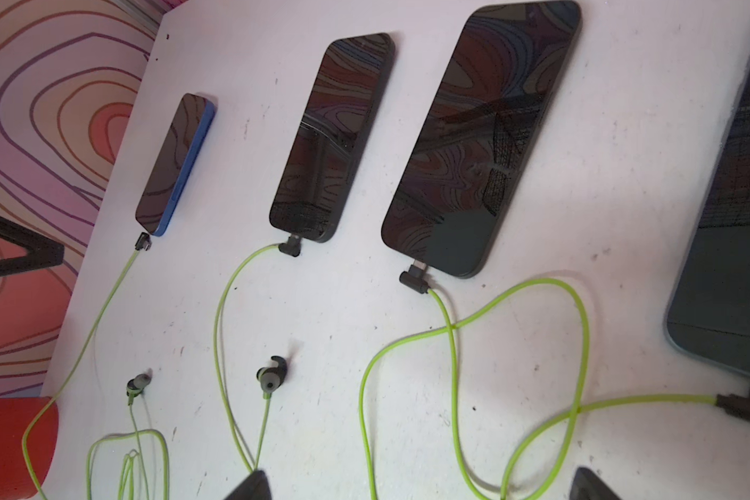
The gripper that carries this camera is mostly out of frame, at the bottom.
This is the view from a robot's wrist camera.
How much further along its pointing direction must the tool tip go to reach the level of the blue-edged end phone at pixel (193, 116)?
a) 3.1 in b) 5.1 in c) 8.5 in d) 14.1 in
d)
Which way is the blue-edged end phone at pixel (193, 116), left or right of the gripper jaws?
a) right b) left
b)
